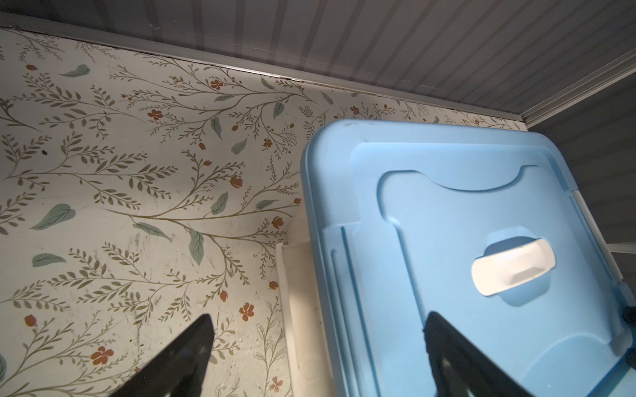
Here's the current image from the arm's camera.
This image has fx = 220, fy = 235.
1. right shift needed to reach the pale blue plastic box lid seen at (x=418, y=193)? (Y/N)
Y
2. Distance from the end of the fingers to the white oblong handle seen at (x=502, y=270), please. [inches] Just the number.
6.3
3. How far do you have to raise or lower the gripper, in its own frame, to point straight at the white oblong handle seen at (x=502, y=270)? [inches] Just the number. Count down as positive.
1.4
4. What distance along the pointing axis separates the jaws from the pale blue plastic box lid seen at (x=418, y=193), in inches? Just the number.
3.4
